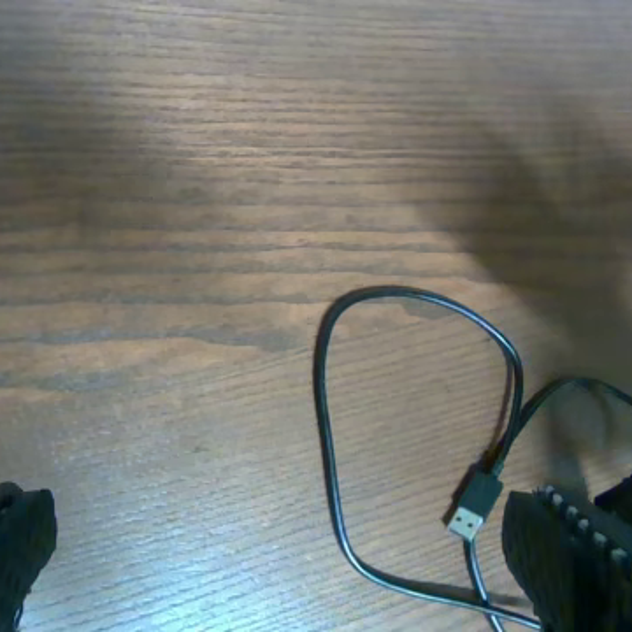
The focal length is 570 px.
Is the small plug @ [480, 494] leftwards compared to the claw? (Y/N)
N
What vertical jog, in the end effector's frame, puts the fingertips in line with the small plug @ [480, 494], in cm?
13.2 cm down
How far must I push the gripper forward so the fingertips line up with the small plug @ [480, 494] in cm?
roughly 14.5 cm
